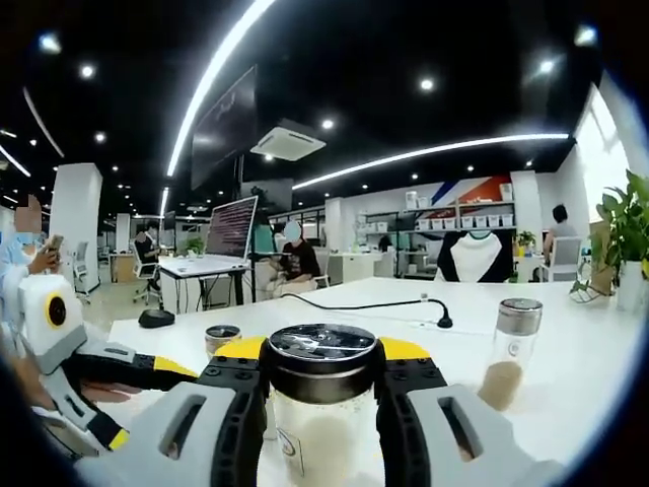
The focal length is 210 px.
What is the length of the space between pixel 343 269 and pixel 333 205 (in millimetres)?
2669

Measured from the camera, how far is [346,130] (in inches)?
129.87

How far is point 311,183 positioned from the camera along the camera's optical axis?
5299 mm

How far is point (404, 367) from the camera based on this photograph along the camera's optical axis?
0.073 meters

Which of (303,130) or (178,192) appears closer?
(303,130)

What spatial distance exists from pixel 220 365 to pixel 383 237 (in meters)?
5.835

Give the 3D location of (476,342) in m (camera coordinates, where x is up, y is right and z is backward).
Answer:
(-0.186, 0.286, -0.291)

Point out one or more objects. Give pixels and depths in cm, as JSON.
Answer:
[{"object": "dark lid", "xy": [321, 350], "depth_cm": 8.9}, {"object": "small dark cap", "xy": [220, 335], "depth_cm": 20.2}]

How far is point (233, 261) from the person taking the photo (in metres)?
0.705

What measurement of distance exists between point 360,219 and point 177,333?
5.801 meters

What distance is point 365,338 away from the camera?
4.00 inches

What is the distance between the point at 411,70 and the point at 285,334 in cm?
286.1

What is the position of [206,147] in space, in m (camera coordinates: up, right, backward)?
(0.429, -0.523, -0.790)

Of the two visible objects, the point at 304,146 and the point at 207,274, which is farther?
the point at 304,146

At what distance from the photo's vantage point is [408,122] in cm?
291.3

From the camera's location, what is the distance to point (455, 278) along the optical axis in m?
0.961

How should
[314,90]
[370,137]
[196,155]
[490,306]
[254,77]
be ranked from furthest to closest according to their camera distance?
[370,137] > [314,90] > [196,155] > [254,77] > [490,306]

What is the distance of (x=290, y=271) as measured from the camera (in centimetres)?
228.2
